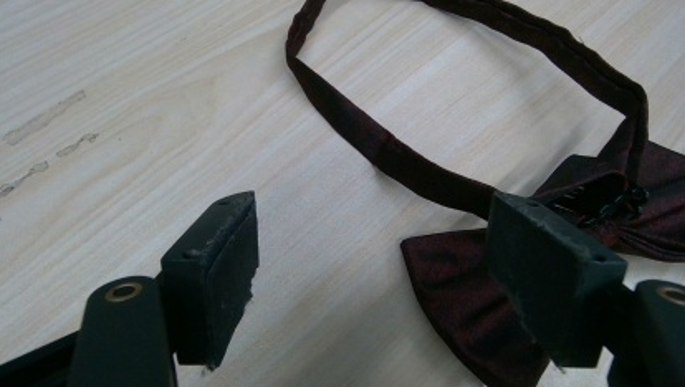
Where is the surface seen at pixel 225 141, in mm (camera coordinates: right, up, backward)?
(-51, 23, -158)

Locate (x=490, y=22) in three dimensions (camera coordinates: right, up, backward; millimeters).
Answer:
(74, 85, -178)

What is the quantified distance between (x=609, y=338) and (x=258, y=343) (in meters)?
0.101

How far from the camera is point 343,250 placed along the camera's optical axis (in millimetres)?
137

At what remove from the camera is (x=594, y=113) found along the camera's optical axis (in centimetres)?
16.1

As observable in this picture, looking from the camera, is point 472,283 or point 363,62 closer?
point 472,283

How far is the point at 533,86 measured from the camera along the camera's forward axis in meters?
0.167

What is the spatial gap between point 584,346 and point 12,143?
22.1 cm

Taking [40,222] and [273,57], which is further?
[273,57]

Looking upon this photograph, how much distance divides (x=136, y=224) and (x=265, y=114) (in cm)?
7.0

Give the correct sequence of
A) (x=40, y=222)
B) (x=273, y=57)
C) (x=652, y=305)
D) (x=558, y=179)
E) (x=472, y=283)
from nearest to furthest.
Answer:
(x=652, y=305), (x=558, y=179), (x=472, y=283), (x=40, y=222), (x=273, y=57)

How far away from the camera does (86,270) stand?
0.136 metres

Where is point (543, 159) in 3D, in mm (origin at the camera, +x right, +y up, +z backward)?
(85, 14, -152)

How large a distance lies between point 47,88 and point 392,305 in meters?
0.190

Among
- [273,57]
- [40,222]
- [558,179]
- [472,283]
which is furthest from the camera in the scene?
[273,57]

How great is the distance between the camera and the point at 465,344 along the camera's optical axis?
11.1 centimetres

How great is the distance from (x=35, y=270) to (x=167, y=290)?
0.356ft

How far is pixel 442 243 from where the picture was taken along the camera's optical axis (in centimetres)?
12.9

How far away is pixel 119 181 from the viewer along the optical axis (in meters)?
0.151

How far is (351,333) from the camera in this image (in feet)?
0.410

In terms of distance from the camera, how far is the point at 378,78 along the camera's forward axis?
0.170m

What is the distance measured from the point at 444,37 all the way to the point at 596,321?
0.154 meters
